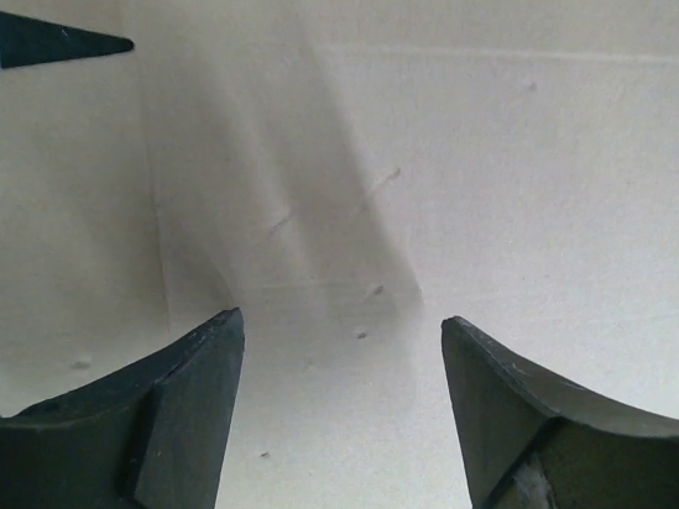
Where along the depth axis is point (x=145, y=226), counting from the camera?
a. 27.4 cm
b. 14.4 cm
b. 14.4 cm
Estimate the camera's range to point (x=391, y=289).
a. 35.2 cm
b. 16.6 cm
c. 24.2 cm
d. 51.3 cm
b. 16.6 cm
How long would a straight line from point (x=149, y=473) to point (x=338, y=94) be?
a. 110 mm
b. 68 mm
a. 110 mm
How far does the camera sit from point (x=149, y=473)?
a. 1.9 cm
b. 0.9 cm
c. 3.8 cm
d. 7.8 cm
d. 7.8 cm
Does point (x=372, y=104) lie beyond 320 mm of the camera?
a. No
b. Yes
a. No
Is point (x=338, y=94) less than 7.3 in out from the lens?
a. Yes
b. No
a. Yes
